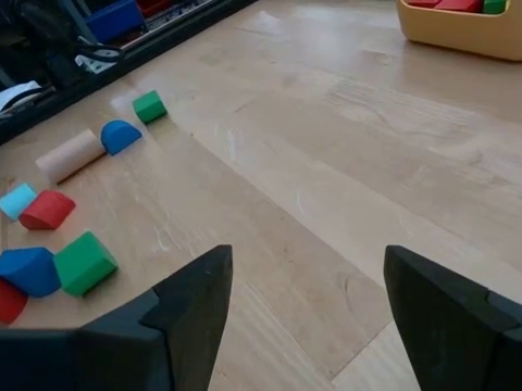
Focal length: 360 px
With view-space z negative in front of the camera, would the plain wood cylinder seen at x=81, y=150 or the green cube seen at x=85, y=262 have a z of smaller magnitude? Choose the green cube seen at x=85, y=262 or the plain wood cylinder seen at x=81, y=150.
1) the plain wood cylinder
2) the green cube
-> 2
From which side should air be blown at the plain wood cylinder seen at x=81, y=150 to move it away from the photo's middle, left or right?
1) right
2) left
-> 1
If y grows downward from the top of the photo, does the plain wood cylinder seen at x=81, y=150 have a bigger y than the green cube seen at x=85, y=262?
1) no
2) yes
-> 1
